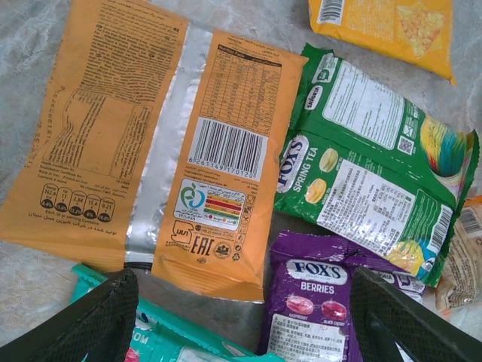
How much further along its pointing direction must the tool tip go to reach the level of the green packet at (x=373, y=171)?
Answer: 11.7 cm.
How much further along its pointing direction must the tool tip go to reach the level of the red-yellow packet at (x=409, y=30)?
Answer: 19.3 cm.
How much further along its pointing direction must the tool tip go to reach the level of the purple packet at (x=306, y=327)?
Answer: 5.5 cm.
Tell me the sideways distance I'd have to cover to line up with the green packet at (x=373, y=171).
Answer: 9.2 cm right.
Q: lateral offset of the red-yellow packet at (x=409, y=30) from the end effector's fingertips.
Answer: 13.2 cm right.
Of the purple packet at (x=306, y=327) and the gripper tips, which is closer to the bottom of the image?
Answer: The purple packet at (x=306, y=327).
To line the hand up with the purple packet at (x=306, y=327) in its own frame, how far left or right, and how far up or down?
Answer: 4.1 cm right, then 9.6 cm down.
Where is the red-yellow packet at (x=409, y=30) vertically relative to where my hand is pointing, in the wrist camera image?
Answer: 7.3 cm up.
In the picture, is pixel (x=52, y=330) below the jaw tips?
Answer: Yes.
